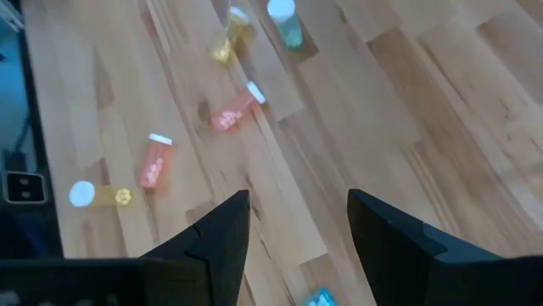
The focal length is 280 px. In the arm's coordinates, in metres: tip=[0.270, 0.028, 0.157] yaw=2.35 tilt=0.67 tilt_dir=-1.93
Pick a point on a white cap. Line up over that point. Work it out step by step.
White cap: at (81, 192)
Where the gripper would land: (344, 211)
Offset right in the image ≈ -0.262 m
Offset up in the image ≈ 0.020 m
Image right, in the arm's axes = (cos(yaw), sin(yaw)) = (cos(2.35), sin(2.35)) = (-0.703, 0.711)
Image up, in the arm's axes = (-sin(yaw), cos(yaw)) = (-0.711, -0.703)
Move = offset right × image right + offset up × image up = -0.262 × (-0.703, 0.711) + 0.020 × (-0.711, -0.703) = (0.170, -0.200) m
Goal = tip + move = (0.270, 0.028) + (0.170, -0.200) = (0.440, -0.172) m
Length of the move = √(0.170² + (-0.200)²) = 0.262 m
Lined up before the move (within 0.02 m)? 0.262 ≥ 0.02, so no
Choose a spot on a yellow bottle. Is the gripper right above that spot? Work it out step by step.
Yellow bottle: at (231, 33)
Where the gripper would land: (344, 211)
Offset right in the image ≈ -0.121 m
Offset up in the image ≈ 0.211 m
Image right, in the arm's axes = (cos(yaw), sin(yaw)) = (cos(2.35), sin(2.35)) = (-0.703, 0.711)
Image up, in the arm's axes = (-sin(yaw), cos(yaw)) = (-0.711, -0.703)
Move = offset right × image right + offset up × image up = -0.121 × (-0.703, 0.711) + 0.211 × (-0.711, -0.703) = (-0.065, -0.234) m
Goal = tip + move = (0.270, 0.028) + (-0.065, -0.234) = (0.205, -0.206) m
Length of the move = √((-0.065)² + (-0.234)²) = 0.243 m
Lined up (within 0.02 m)? 0.243 ≥ 0.02, so no
